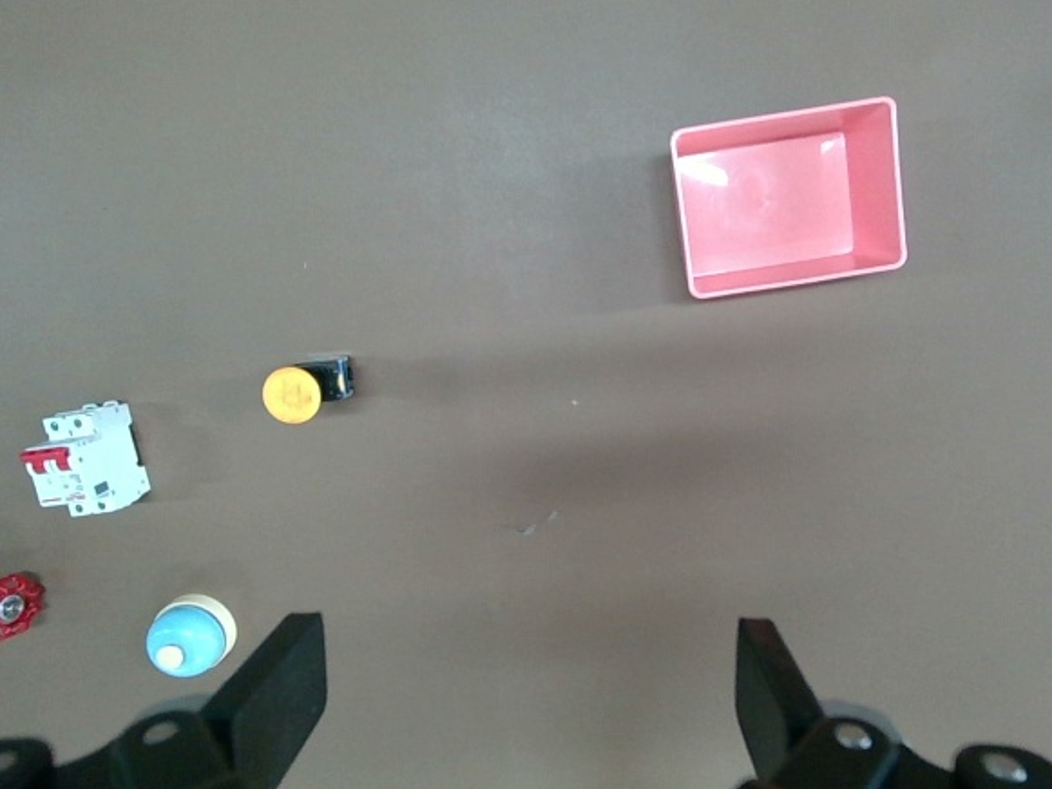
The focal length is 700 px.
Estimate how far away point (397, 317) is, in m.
0.536
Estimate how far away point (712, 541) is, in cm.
57.2
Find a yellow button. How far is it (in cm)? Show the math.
Position in the image: (292, 391)
Edges: (263, 395), (321, 395)
Apparent size = 321 − 263 = 58 px
Real size ≈ 3.9 cm
Distance = focal length × real size / apparent size = 700 × 3.9 / 58 = 47.1 cm
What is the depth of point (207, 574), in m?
0.578
